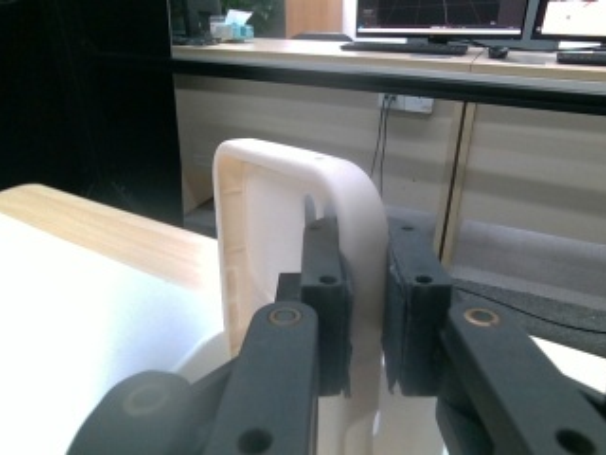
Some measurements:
### what is distance of the spot at <78, 139> to the camera
Answer in metres. Digits only.
1.53

### Please compare the spot at <165, 116> and the spot at <91, 361> and say which is nearer to the camera.
spot at <91, 361>

### Using depth, how far is the spot at <36, 76> from the spot at <207, 90>, in metres? Digits only.
0.55

